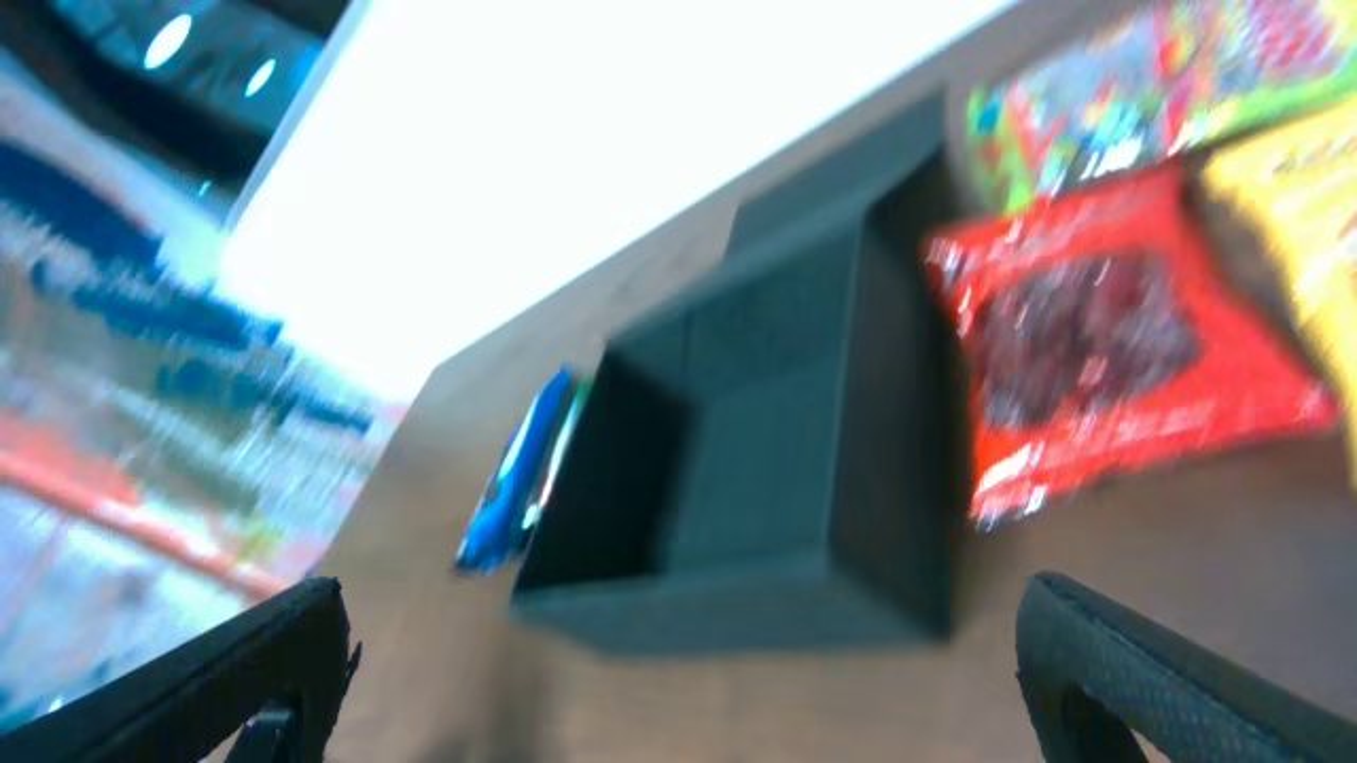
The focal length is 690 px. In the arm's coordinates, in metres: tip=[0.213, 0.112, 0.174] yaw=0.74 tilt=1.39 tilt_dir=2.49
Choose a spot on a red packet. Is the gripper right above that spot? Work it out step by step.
Red packet: pixel (1133, 371)
Where the gripper would land: below the image
Error right in the image ≈ 0.072 m
Error up in the image ≈ 0.138 m
Image right, in the arm's axes = (cos(yaw), sin(yaw)) = (cos(0.74), sin(0.74)) = (0.738, 0.674)
Image up, in the arm's axes = (-sin(yaw), cos(yaw)) = (-0.674, 0.738)
Move = error right * image right + error up * image up = 0.072 * (0.738, 0.674) + 0.138 * (-0.674, 0.738) = (-0.040, 0.150) m
Target = tip + move = (0.213, 0.112) + (-0.040, 0.150) = (0.173, 0.262) m
Length of the move = sqrt((-0.040)^2 + 0.150^2) = 0.155 m
Lined up (within 0.02 m)? 0.155 >= 0.02, so no
